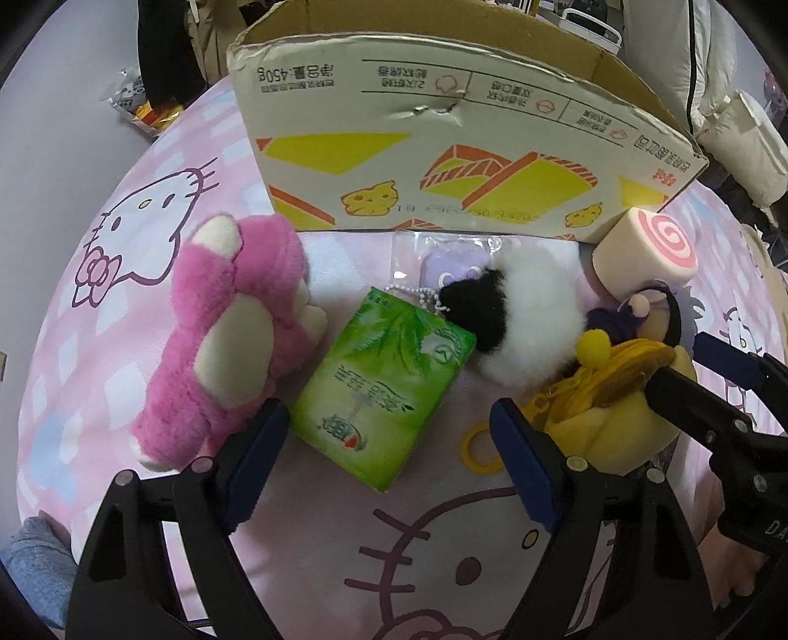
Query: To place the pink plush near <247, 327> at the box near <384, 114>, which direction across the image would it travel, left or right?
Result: right
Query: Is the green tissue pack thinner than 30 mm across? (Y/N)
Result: N
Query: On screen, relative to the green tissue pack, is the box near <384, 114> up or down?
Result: up
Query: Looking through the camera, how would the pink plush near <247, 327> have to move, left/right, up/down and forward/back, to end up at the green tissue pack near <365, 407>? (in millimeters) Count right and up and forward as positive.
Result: (44, -31, 7)
